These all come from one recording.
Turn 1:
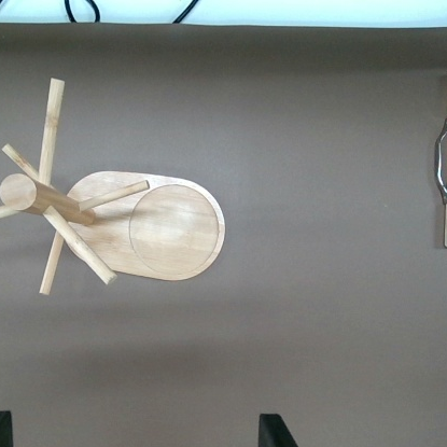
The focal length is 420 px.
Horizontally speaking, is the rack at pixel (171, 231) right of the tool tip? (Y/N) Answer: Y
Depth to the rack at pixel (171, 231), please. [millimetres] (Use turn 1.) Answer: 562 millimetres.
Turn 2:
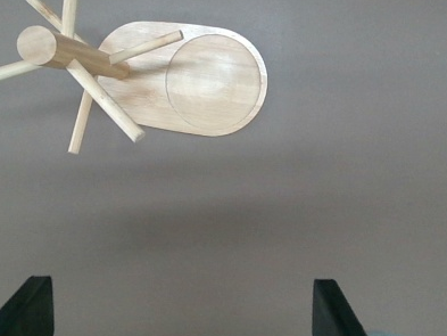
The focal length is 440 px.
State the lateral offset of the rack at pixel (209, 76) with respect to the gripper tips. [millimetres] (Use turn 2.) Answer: About 6 millimetres to the right.
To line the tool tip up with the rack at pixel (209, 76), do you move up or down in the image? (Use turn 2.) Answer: Go up.
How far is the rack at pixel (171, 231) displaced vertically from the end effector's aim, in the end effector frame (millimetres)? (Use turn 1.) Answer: 69 millimetres up in the tool frame.
